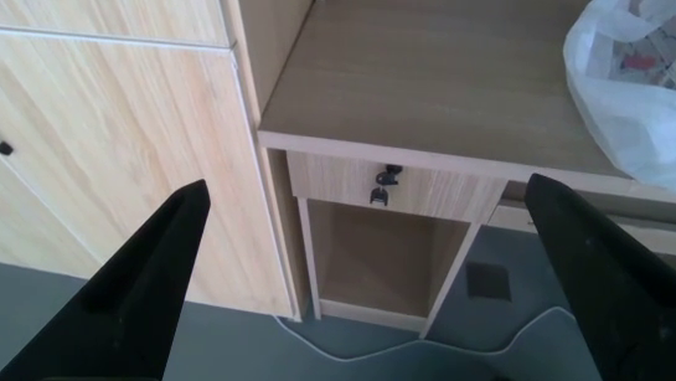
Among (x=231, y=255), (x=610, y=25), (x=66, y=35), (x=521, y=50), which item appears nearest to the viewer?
(x=66, y=35)

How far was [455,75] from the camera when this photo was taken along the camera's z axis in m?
0.56

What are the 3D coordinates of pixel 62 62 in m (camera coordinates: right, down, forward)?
(-0.307, -0.142, 0.455)

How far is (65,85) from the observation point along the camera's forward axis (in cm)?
48.0

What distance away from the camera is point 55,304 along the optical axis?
1.05m

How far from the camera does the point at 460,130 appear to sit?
0.49m

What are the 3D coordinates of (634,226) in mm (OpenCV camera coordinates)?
(376, 46, 530)

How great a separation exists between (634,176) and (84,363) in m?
0.52

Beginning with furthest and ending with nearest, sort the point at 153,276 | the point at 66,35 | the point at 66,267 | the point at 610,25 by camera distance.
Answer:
the point at 66,267
the point at 610,25
the point at 66,35
the point at 153,276

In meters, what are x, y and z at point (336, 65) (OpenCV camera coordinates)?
(-0.002, -0.171, 0.571)

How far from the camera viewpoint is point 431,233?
3.381ft

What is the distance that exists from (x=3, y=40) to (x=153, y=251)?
1.660 ft

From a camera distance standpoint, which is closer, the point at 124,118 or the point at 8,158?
the point at 124,118

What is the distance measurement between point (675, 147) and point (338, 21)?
1.491ft

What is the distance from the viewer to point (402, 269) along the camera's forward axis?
0.97 meters

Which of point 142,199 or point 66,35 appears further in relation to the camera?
point 142,199

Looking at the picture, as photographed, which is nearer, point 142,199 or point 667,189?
point 667,189

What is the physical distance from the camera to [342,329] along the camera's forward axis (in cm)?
100.9

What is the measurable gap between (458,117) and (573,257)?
42.5cm

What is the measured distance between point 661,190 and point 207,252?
0.66m

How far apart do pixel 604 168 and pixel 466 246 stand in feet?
0.79

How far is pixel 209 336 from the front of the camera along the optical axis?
1.00m

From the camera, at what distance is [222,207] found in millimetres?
623
